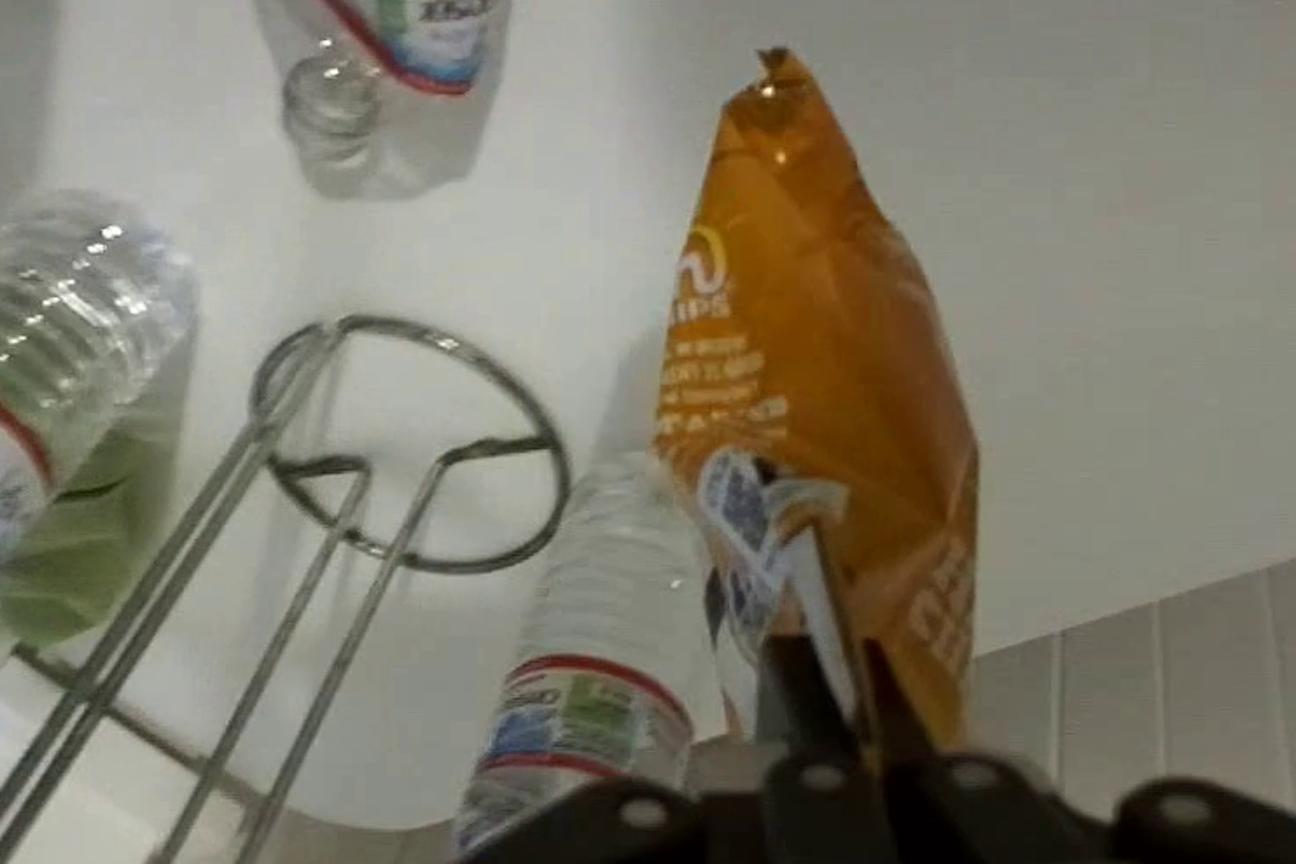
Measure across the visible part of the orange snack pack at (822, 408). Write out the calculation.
True size ≈ 4.0 cm
Endpoints: (662, 454), (952, 372)
Size in pixels = √((952 − 662)² + (454 − 372)²) = 301 px
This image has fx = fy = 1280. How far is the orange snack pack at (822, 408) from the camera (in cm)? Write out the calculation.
Distance = focal length × true size ÷ size in pixels = 1280 × 4.0 ÷ 301 = 17.0 cm
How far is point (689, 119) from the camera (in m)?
0.360
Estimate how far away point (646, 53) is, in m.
0.348
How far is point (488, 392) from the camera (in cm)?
45.8
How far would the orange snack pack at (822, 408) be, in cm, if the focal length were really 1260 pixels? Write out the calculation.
Distance = focal length × true size ÷ size in pixels = 1260 × 4.0 ÷ 301 = 16.7 cm
